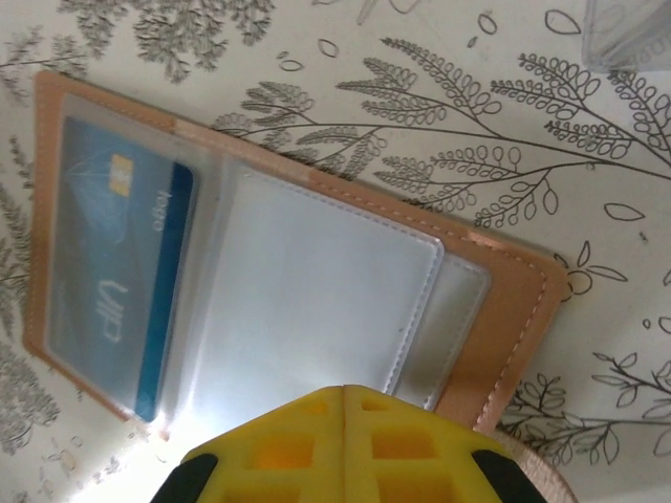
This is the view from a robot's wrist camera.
For horizontal centring in the photo, must the blue card at (115,272) travel left or right?
Right

Camera directions only: what left/right, up/down and forward/back move takes the blue card at (115,272) to the card holder at (315,304)?
69 mm right; 7 mm down; 30 mm back

